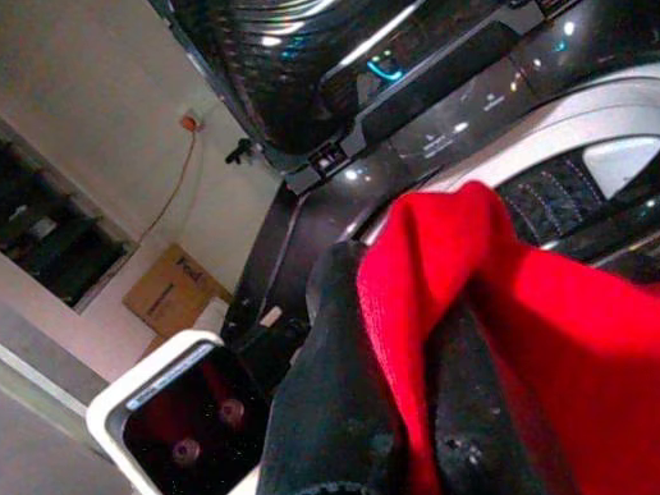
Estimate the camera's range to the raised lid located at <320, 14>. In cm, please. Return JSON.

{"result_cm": 64.4}

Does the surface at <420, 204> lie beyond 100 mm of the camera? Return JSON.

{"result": false}

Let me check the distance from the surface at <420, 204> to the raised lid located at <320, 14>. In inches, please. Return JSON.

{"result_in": 24.9}

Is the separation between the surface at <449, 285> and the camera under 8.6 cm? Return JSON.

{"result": true}

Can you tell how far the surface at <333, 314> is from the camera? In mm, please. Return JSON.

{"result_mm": 68}

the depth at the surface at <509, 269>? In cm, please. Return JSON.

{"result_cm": 8.2}

